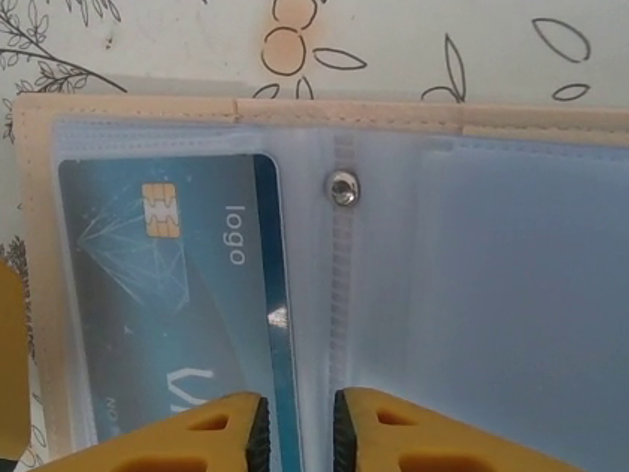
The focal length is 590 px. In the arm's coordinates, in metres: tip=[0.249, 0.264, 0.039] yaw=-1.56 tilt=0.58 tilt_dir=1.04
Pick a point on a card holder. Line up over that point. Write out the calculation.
Card holder: pixel (568, 296)
Spot straight below the gripper: (350, 372)
Gap right in the image ≈ 0.036 m
Gap up in the image ≈ 0.021 m
Image right, in the arm's axes = (cos(yaw), sin(yaw)) = (cos(-1.56), sin(-1.56)) = (0.011, -1.000)
Image up, in the arm's axes = (-sin(yaw), cos(yaw)) = (1.000, 0.011)
Move = gap right × image right + gap up × image up = 0.036 × (0.011, -1.000) + 0.021 × (1.000, 0.011) = (0.021, -0.036) m
Target = tip + move = (0.249, 0.264) + (0.021, -0.036) = (0.270, 0.228) m
Distance to move = √(0.021² + (-0.036)²) = 0.042 m
Lined up before the move (within 0.02 m)? 0.042 ≥ 0.02, so no
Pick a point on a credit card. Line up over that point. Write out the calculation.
Credit card: pixel (175, 236)
Spot straight below the gripper: (350, 372)
Gap right in the image ≈ -0.040 m
Gap up in the image ≈ 0.022 m
Image right, in the arm's axes = (cos(yaw), sin(yaw)) = (cos(-1.56), sin(-1.56)) = (0.011, -1.000)
Image up, in the arm's axes = (-sin(yaw), cos(yaw)) = (1.000, 0.011)
Move = gap right × image right + gap up × image up = -0.040 × (0.011, -1.000) + 0.022 × (1.000, 0.011) = (0.022, 0.040) m
Target = tip + move = (0.249, 0.264) + (0.022, 0.040) = (0.271, 0.304) m
Distance to move = √(0.022² + 0.040²) = 0.046 m
Lined up before the move (within 0.02 m)? 0.046 ≥ 0.02, so no
